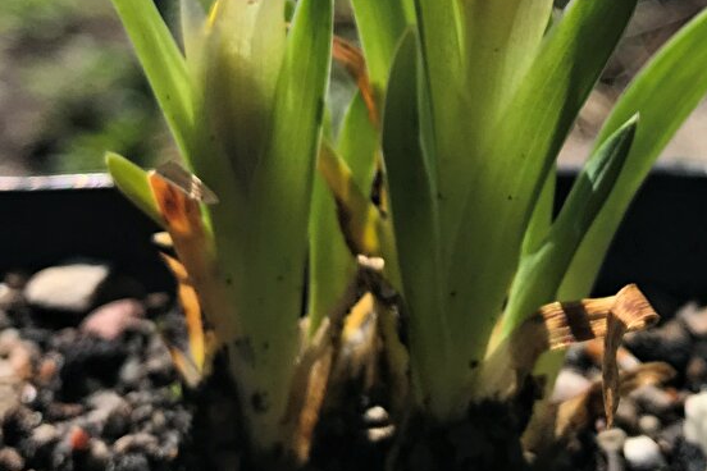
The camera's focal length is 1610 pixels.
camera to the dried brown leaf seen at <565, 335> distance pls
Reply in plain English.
Somewhere near 18.5 centimetres.
